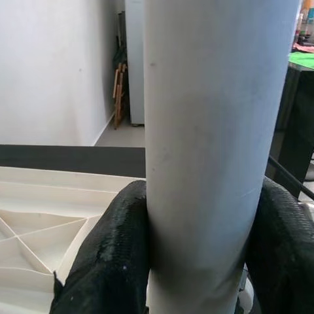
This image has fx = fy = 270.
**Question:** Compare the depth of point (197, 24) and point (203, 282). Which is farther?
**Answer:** point (203, 282)

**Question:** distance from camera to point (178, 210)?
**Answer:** 63 mm

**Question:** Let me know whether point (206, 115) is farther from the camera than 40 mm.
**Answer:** yes

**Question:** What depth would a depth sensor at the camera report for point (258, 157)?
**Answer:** 59 mm

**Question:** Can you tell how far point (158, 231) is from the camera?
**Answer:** 71 mm

